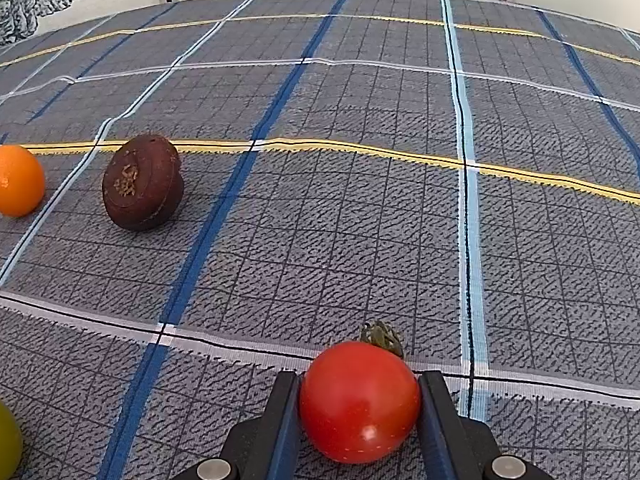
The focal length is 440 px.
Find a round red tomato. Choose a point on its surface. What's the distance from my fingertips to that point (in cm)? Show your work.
Where the fingertips would meet: at (359, 395), depth ≈ 12.9 cm
Round red tomato: at (357, 393), depth ≈ 10.3 cm
Ahead = object depth - fingertip depth = 10.3 - 12.9 = -2.6 cm
Right of the fingertips ≈ -0.1 cm
Down from the fingertips ≈ -0.8 cm
Distance = sqrt(ahead^2 + right^2 + down^2) = sqrt((-2.6)^2 + (-0.1)^2 + (-0.8)^2) = 2.7 cm
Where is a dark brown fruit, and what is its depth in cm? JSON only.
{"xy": [142, 186], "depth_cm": 16.0}
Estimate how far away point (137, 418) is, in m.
0.12
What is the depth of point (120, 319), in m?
0.15
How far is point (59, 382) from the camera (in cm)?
12.8
